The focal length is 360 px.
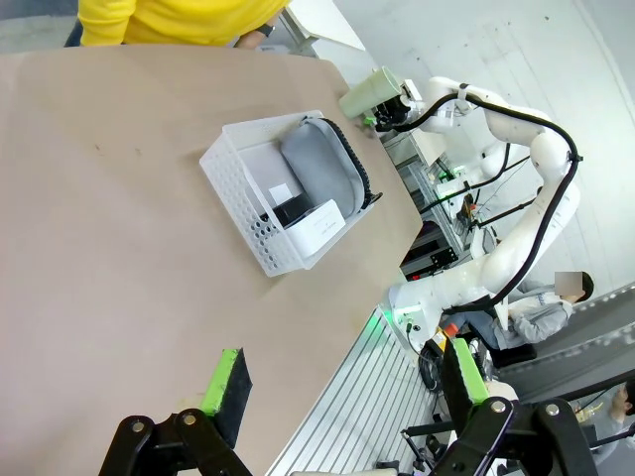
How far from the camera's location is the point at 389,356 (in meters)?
0.935

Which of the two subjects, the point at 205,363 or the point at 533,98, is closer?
the point at 205,363

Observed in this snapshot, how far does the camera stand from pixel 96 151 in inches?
13.76

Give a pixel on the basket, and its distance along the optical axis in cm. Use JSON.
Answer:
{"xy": [254, 213], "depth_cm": 45.8}

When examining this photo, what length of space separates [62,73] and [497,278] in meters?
0.943

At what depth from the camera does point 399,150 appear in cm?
218.6

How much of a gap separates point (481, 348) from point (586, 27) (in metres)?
2.348

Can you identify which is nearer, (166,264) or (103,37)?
(166,264)

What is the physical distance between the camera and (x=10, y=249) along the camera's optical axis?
9.57 inches

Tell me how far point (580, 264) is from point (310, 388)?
2.732m

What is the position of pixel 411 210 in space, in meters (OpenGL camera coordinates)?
(0.279, 0.097, -1.044)

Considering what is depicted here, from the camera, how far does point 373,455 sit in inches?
28.76

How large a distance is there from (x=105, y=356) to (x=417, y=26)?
2801mm

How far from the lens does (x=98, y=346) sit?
287 mm

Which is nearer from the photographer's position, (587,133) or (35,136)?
(35,136)

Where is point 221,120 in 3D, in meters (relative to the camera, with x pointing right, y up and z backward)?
(-0.153, 0.196, -0.540)

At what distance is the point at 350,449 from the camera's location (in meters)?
0.686

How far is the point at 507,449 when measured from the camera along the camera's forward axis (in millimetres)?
86
